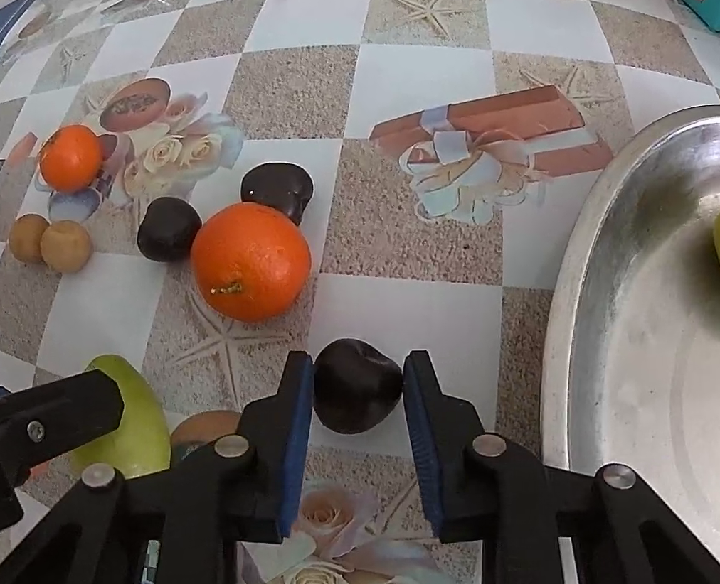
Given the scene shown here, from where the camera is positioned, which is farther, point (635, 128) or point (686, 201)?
point (635, 128)

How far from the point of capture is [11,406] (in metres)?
0.080

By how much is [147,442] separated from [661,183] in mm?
200

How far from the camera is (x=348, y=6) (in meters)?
0.208

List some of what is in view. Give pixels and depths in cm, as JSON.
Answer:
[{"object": "dark plum", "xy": [357, 384], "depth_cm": 12.2}, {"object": "checked tablecloth", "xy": [413, 255], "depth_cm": 15.6}]

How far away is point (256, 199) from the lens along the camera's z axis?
0.497 ft

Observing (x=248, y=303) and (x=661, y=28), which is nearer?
(x=248, y=303)

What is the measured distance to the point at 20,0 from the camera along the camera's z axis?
366 mm

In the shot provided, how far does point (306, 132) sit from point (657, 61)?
0.632 ft

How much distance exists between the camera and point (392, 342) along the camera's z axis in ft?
0.483

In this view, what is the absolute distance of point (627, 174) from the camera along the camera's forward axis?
12.0 cm

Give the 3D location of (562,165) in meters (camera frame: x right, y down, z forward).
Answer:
(0.083, -0.050, 0.159)

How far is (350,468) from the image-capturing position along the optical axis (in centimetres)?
13.5

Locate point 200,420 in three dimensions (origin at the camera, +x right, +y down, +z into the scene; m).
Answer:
(-0.057, 0.048, 0.147)

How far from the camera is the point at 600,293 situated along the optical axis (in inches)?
4.91

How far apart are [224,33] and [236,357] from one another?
7.56 inches

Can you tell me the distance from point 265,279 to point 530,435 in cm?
9.8

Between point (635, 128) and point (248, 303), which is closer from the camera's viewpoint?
point (248, 303)
